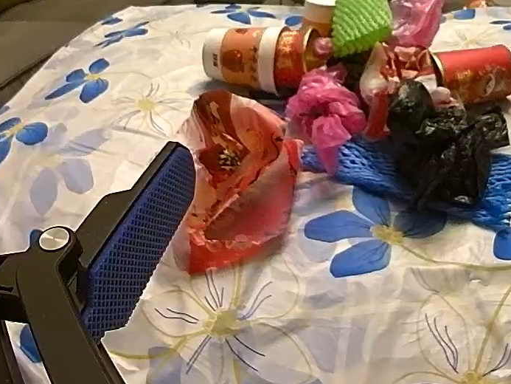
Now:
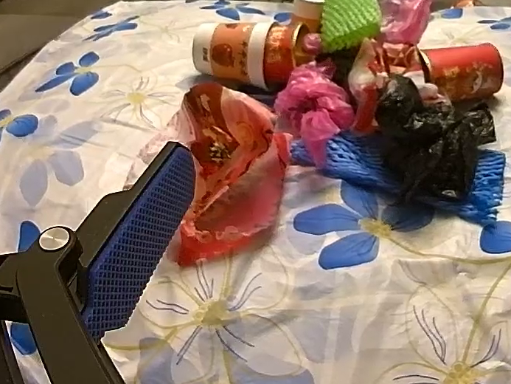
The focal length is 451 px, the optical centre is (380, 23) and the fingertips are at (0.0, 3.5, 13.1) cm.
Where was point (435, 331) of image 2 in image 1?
[447, 339]
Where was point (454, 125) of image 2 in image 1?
[467, 129]
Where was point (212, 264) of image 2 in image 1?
[222, 273]
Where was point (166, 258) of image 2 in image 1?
[174, 265]
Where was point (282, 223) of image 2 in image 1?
[292, 231]
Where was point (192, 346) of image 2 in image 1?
[201, 355]
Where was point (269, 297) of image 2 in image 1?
[279, 307]
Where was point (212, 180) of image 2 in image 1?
[222, 188]
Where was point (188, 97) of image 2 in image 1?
[197, 104]
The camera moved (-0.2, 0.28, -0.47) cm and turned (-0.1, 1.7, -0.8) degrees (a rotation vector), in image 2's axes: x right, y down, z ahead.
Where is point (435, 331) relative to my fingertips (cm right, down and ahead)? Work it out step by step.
Same point in image 1: (447, 339)
Lens distortion: too large to triangulate
Depth by eye: about 21.5 cm
Right of the camera: about 3.2 cm
Down from the camera: about 17.8 cm
Offset = (right, down, depth) - fingertips = (3.2, 17.8, 21.5) - (0.0, 3.5, 13.1) = (3.2, 14.3, 8.4) cm
Would the fingertips close on that exact spot? no
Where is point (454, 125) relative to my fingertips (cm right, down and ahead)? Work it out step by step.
Same point in image 1: (467, 129)
Lens distortion: small
Corrected for the turn = (467, 129) rotated by (0.1, -1.7, 0.8) degrees = (452, 129)
Shift in y = 129 - 125 = 4 px, too small to triangulate
Depth by eye: about 32.6 cm
Right of the camera: about 5.5 cm
Down from the camera: about 7.6 cm
Offset = (right, down, depth) - fingertips = (5.5, 7.6, 32.6) - (0.0, 3.5, 13.1) = (5.5, 4.1, 19.5) cm
Would the fingertips close on that exact spot? no
